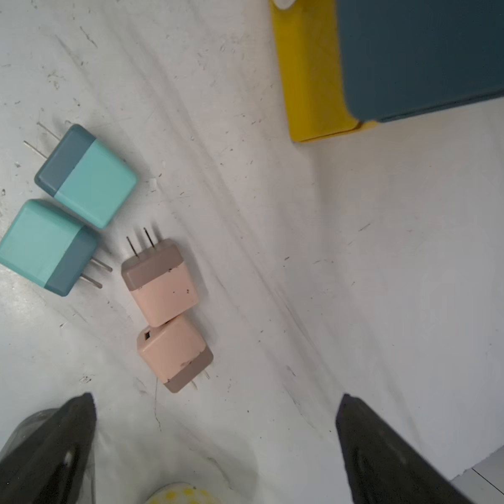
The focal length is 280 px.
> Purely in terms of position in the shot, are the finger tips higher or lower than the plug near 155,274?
The finger tips are lower in the shot.
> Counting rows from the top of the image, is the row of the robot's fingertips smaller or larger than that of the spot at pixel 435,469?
The row number is smaller for the robot's fingertips.
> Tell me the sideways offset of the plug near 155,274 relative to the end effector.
From here, 4.3 centimeters left.
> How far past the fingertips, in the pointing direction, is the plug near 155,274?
10.1 centimeters ahead.
